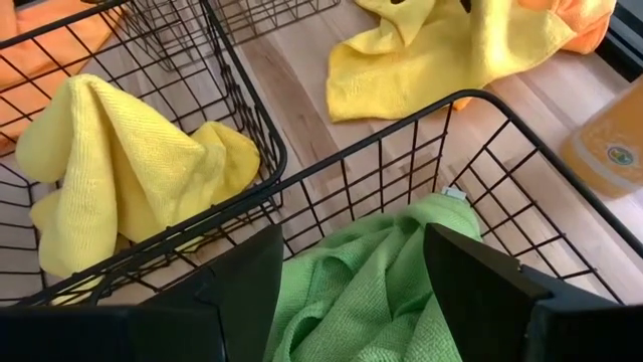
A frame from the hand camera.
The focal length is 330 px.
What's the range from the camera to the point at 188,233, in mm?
about 191 mm
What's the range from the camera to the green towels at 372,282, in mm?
about 200 mm
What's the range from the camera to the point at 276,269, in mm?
about 93 mm
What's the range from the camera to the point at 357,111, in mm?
about 360 mm
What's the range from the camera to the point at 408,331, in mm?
about 180 mm
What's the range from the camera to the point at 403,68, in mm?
about 378 mm
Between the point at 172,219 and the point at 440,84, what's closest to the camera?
the point at 172,219
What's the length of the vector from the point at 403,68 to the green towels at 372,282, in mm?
about 268 mm
